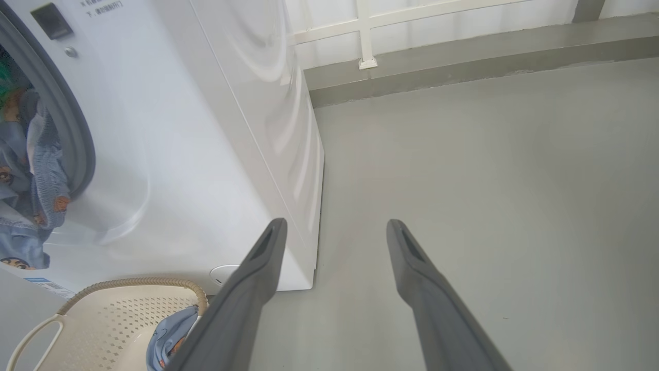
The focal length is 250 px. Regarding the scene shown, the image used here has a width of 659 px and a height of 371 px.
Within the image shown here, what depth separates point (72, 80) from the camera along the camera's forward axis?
204 millimetres

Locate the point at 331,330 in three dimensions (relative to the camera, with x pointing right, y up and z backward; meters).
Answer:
(0.007, -0.229, -0.393)

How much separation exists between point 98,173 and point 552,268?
2.060 feet

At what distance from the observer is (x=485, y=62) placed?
802 mm

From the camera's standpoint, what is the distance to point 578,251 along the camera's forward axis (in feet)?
1.26

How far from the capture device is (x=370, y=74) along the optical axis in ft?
2.94

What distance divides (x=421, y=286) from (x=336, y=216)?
18.98 inches

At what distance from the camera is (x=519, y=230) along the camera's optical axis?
0.43 m

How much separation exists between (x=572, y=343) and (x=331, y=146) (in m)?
0.61

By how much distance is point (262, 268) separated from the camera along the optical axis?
7.6 cm

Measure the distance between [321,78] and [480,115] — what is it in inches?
21.69

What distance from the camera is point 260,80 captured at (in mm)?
301

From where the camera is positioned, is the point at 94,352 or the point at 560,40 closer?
the point at 94,352

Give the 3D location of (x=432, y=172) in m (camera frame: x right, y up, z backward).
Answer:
(0.237, 0.022, -0.578)

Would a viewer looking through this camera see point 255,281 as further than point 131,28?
No

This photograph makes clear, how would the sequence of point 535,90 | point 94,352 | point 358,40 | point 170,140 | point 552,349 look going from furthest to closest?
point 358,40 > point 535,90 > point 94,352 > point 552,349 > point 170,140

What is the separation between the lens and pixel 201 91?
0.19 m

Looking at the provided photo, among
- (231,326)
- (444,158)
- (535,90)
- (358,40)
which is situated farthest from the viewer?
(358,40)

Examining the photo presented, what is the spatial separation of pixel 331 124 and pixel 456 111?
0.37m

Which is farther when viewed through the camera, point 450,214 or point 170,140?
point 450,214

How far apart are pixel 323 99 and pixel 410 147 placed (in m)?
0.40

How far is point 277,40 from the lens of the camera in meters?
0.39

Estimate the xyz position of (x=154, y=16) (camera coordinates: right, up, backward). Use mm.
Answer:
(-110, 106, -157)
